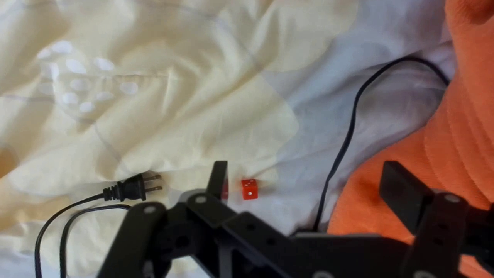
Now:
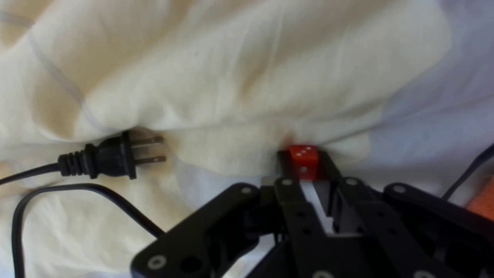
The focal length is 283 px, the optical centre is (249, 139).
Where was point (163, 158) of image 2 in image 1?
[160, 187]
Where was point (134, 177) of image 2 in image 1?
[144, 199]
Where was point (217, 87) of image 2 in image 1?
[192, 150]
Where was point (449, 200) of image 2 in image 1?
[324, 202]
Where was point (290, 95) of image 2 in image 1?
[228, 153]
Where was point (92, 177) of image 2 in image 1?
[121, 200]
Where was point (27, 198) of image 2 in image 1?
[74, 217]
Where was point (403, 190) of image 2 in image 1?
on the gripper
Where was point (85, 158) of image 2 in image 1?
[118, 190]
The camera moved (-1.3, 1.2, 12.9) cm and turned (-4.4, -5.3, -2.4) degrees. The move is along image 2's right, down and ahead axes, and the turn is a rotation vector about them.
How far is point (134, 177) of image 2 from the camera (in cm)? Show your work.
Same point in image 1: (144, 199)
Lens distortion: small
With the camera's turn undone = (144, 199) rotated by (4.4, 5.3, 2.4) degrees = (172, 171)
Parallax in x = 172 - 134 = 38 px
Pixels from centre = 172 - 249 = -77 px
Depth = (focal length * move right - pixels from centre * move ahead) / parallax = (283 * (-1.3) - (-77) * 12.9) / 38 = (-367.9 - (-993.3)) / 38 = 625.4 / 38 = 16.5 cm
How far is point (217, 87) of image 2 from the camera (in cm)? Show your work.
Same point in image 1: (192, 150)
Lens distortion: small
With the camera's turn undone = (192, 150) rotated by (4.4, 5.3, 2.4) degrees = (219, 126)
Parallax in y = 126 - 87 = 39 px
Pixels from centre = 126 - 139 = -13 px
Depth = (focal length * move down - pixels from centre * move ahead) / parallax = (283 * 1.2 - (-13) * 12.9) / 39 = (339.6 - (-167.7)) / 39 = 507.3 / 39 = 13.0 cm
